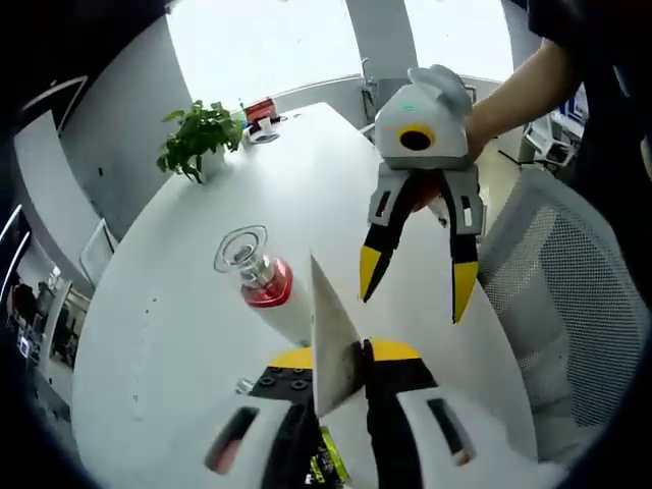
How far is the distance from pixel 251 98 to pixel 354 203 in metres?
2.160

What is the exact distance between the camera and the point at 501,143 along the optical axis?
183.8cm

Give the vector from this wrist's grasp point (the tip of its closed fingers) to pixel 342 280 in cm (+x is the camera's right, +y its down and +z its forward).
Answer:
(2.0, 0.1, 17.4)

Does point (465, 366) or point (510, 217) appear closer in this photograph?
point (465, 366)

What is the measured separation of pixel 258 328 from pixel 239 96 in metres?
2.353

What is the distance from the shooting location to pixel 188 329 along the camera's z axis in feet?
0.941

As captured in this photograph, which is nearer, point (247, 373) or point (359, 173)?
point (247, 373)

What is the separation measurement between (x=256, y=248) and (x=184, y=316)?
0.303 m

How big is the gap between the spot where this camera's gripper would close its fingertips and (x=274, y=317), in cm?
5.7

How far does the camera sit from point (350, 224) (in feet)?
1.229

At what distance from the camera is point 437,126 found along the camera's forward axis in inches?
4.76

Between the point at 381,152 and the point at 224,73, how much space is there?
2404mm

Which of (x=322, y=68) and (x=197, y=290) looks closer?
(x=197, y=290)

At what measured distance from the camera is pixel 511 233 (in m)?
0.202

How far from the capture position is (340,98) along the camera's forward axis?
186.9cm

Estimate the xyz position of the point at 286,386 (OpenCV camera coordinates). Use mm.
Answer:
(-16, 54, 67)

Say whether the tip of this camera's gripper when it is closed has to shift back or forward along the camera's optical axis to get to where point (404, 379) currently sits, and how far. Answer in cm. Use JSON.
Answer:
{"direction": "back", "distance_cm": 5.8}

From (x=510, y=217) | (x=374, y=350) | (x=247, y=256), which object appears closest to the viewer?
(x=374, y=350)

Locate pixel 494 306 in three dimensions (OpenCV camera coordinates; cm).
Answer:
(23.7, 9.0, 23.3)

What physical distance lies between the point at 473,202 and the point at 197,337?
1.313 feet

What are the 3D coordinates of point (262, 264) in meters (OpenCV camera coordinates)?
(-0.047, 0.014, 0.143)

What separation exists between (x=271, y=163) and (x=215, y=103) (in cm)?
47.5

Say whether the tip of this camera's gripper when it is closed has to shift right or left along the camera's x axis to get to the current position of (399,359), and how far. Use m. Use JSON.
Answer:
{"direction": "right", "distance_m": 0.034}

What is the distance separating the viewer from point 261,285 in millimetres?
146

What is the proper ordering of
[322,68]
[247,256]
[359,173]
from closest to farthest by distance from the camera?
[247,256]
[359,173]
[322,68]

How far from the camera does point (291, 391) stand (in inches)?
2.52

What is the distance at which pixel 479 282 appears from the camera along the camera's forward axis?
0.840ft
